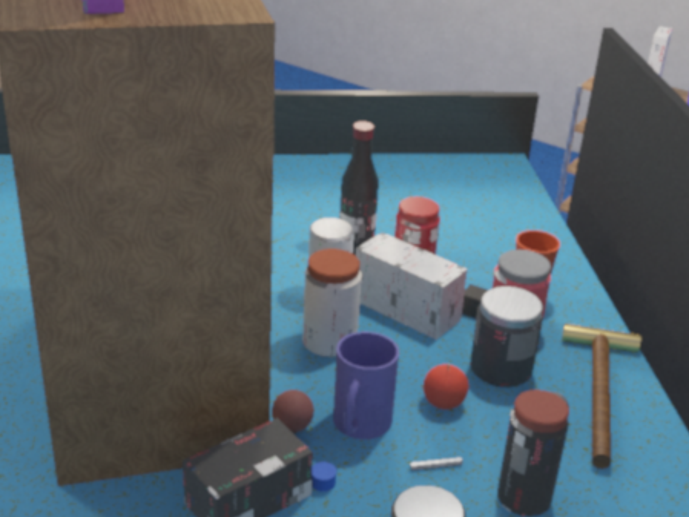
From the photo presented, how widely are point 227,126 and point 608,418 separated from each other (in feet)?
2.120

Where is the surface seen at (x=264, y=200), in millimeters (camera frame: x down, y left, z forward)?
(-61, 83, 1066)

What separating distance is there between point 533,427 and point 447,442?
0.199m

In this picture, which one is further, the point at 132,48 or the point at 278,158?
the point at 278,158

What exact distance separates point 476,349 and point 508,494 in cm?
26.1

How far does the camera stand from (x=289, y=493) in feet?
3.853

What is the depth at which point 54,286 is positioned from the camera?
1057mm

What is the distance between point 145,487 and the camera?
120.3 centimetres

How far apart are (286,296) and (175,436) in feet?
1.326

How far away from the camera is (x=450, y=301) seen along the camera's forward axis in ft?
4.828

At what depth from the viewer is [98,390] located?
1140 mm

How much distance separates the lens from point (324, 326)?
1401mm

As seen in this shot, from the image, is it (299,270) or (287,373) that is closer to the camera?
(287,373)

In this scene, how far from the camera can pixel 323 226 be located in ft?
4.941

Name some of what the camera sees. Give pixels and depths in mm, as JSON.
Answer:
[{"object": "box", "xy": [247, 479], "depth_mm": 1124}, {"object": "hammer", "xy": [600, 381], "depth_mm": 1377}]

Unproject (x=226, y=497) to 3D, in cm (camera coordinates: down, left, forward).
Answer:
(26.1, 12.9, 110.8)

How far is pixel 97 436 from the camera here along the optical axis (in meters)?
1.173
